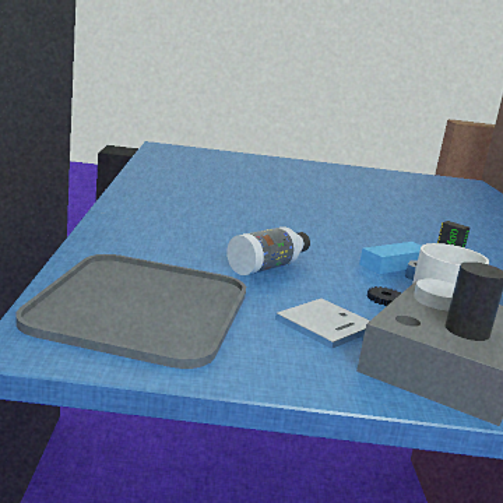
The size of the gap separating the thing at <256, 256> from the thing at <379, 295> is 11.3 centimetres.
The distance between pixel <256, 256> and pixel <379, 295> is 17.1 centimetres.
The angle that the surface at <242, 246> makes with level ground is 89 degrees.
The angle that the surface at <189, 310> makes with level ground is 0 degrees.
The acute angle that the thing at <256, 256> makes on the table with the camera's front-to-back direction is 41 degrees.
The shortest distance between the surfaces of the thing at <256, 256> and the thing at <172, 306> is 3.5 centimetres.
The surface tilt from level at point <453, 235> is 89 degrees.
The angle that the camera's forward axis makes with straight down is 71 degrees.
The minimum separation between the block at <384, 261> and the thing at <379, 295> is 7.3 centimetres.
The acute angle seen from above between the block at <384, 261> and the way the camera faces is 51 degrees.
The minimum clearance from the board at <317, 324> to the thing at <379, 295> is 7.3 centimetres.
